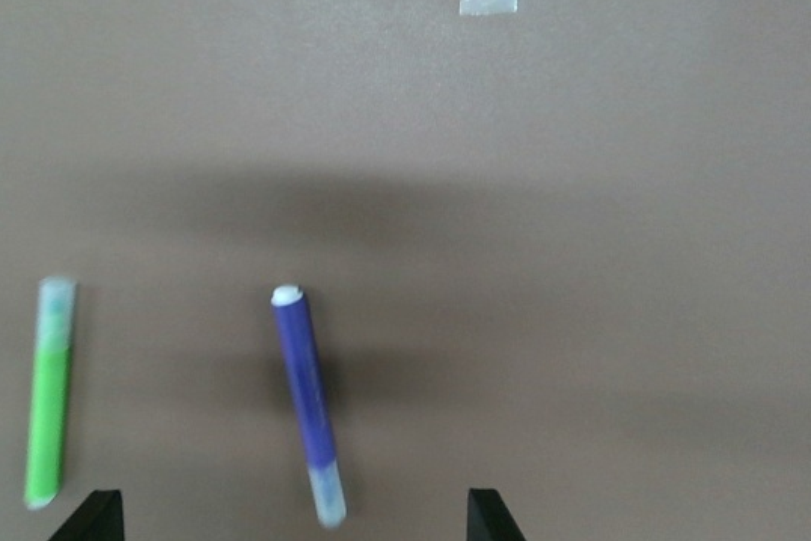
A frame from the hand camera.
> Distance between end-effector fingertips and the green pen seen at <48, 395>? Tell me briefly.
The green pen seen at <48, 395> is 199 millimeters away.
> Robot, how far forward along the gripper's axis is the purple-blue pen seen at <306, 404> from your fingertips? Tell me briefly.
127 millimeters or so.
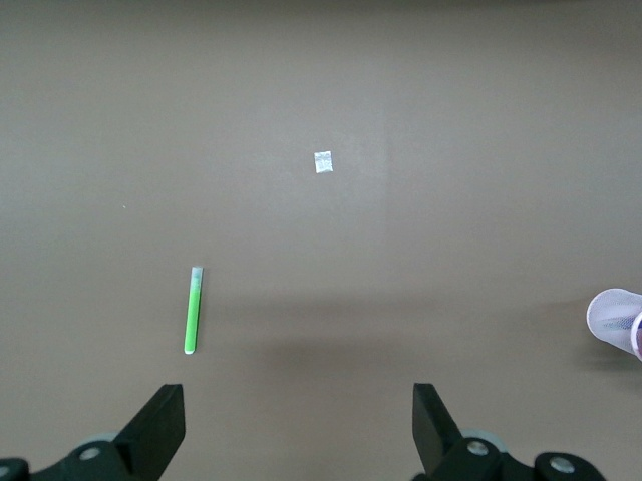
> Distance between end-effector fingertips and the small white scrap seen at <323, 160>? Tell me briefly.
The small white scrap seen at <323, 160> is 445 millimeters away.
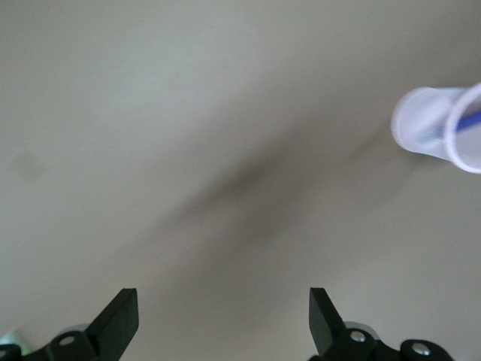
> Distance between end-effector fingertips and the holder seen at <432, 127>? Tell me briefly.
The holder seen at <432, 127> is 295 millimeters away.
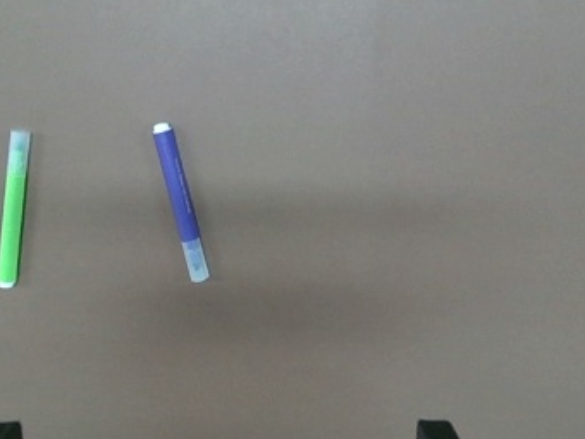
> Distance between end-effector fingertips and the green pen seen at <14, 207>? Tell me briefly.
The green pen seen at <14, 207> is 429 millimeters away.
